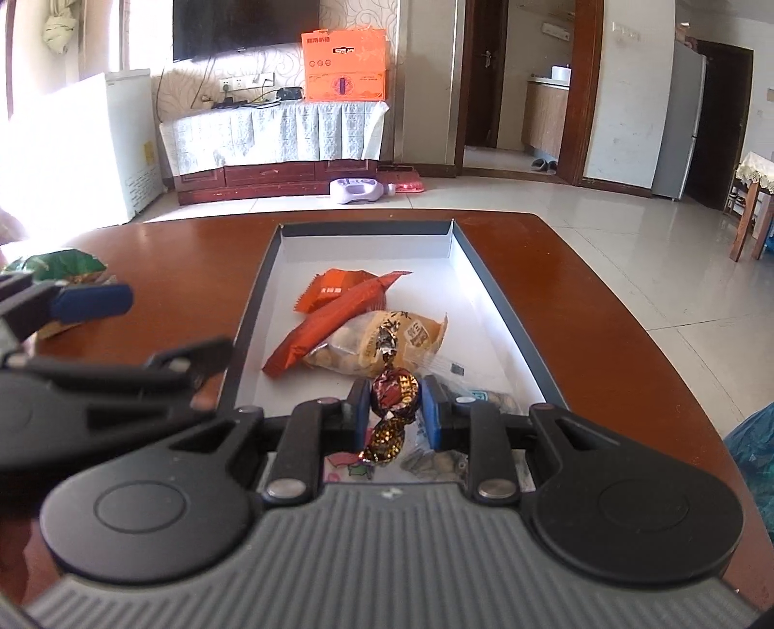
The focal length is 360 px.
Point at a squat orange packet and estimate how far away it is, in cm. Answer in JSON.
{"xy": [334, 288], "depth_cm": 26.9}
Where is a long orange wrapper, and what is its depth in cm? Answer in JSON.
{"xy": [334, 322], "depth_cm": 22.9}
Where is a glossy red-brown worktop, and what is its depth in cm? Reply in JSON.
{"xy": [194, 257], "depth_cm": 36.1}
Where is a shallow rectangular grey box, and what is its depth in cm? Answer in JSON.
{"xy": [499, 299], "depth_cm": 24.2}
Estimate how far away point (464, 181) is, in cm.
217.4
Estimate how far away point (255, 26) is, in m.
1.51
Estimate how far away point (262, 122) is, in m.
1.57
